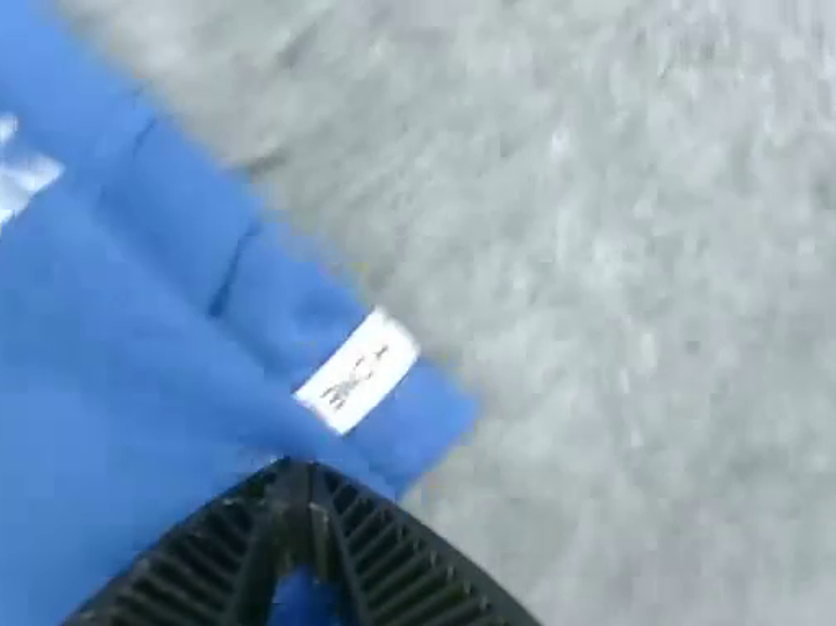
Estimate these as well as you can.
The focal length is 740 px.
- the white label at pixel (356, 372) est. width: 1 centimetre
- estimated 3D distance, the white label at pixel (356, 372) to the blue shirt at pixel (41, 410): 5 centimetres
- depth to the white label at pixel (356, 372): 12 centimetres
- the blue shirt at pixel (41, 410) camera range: 12 centimetres
